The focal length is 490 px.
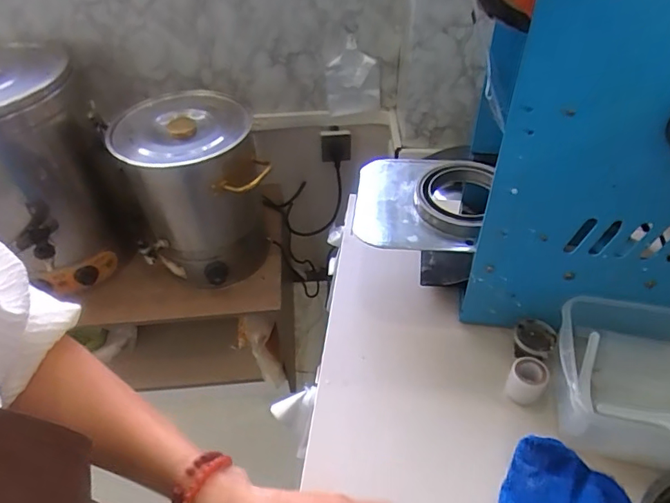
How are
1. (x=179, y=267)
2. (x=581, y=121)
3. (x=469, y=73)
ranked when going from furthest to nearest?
(x=179, y=267), (x=469, y=73), (x=581, y=121)

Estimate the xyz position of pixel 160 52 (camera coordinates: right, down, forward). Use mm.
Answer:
(-466, -529, 1298)

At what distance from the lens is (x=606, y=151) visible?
42.4cm

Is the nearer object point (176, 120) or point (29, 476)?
point (29, 476)

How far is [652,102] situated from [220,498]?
427 millimetres

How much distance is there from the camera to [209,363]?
4.972 ft

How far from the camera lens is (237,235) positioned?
48.43 inches

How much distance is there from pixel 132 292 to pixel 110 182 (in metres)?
0.284

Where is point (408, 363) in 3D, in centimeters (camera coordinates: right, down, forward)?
(9.0, 13.7, 59.8)

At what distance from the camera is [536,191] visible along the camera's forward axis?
1.527 ft

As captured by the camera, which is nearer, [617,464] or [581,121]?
[581,121]

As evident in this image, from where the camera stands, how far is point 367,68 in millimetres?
1288

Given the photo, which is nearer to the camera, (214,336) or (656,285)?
(656,285)

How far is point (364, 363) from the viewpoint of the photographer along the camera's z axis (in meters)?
0.601

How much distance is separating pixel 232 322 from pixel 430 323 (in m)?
1.047

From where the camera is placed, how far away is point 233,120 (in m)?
1.128

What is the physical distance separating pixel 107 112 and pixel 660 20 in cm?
129.7

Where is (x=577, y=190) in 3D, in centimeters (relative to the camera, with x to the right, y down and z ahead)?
(22.8, -5.7, 45.7)

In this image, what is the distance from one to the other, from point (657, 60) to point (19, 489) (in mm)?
460

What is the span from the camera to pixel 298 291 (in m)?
1.815

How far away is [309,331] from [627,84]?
144.7 cm

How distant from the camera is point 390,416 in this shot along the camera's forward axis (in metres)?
0.554

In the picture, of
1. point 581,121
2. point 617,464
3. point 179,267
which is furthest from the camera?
point 179,267
